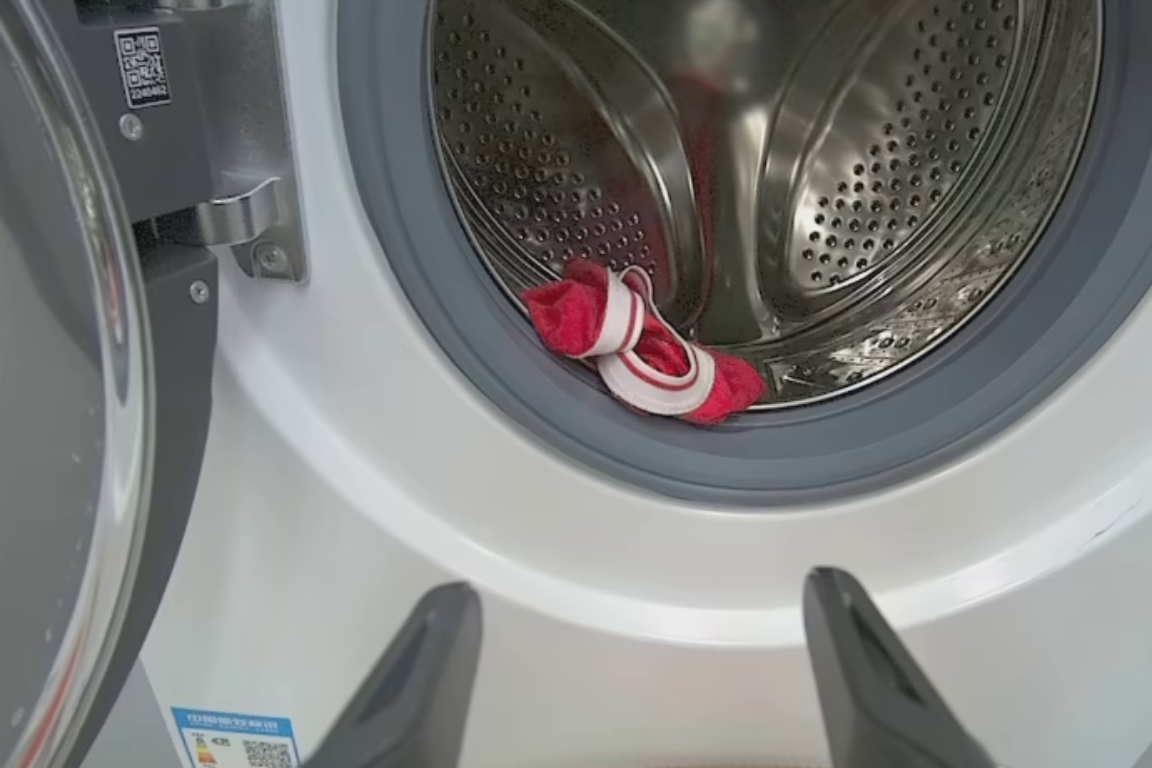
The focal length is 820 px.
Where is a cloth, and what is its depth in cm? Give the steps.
Pixel: (670, 376)
Opposite edges: (562, 279), (721, 419)
Size in pixels = √((721 - 562)² + (419 - 279)²) = 212 px
True size ≈ 10.4 cm
Depth = focal length · true size / size in pixels = 820 · 10.4 / 212 = 40.2 cm
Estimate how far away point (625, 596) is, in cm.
41.4
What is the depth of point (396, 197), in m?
0.298
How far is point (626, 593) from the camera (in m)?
0.414
